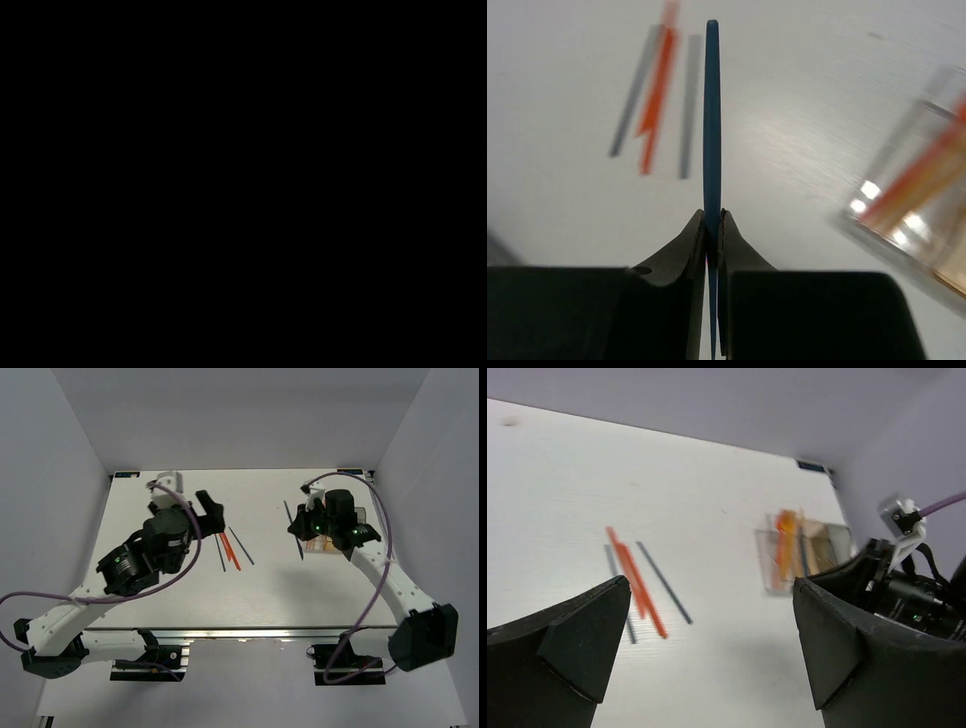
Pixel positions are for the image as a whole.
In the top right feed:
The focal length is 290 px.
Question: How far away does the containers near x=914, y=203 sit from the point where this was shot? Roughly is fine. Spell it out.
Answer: three hundred four millimetres

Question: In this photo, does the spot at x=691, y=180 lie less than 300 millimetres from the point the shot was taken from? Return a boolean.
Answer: false

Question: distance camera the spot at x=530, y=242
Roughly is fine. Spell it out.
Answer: four hundred sixteen millimetres

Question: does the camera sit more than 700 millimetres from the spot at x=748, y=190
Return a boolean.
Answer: false

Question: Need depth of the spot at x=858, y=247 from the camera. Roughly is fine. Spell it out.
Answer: three hundred fourteen millimetres

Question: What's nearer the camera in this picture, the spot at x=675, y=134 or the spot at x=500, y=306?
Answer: the spot at x=500, y=306

